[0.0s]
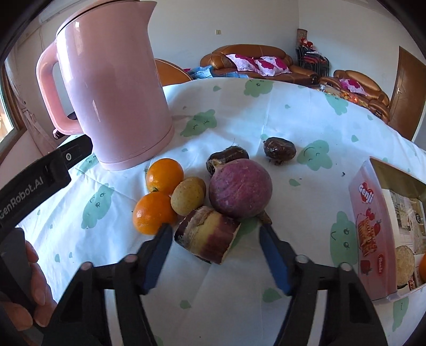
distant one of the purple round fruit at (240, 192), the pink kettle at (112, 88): the pink kettle
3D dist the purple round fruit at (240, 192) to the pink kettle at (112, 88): 17.3 cm
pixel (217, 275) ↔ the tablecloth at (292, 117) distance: 22.5 cm
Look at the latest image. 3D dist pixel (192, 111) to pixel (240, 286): 25.4 cm
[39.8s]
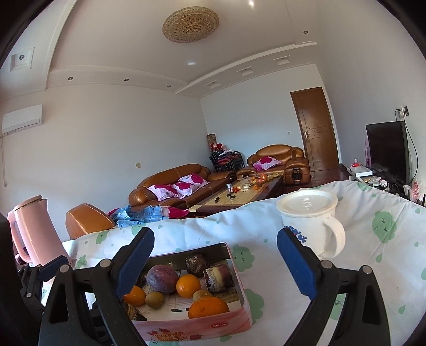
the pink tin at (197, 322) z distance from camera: 11.7 cm
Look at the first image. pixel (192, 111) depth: 25.3 cm
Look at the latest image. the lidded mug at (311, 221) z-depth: 18.2 cm
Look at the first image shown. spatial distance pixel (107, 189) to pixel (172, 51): 244.5 cm
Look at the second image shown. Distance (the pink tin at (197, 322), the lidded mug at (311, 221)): 18.0 cm
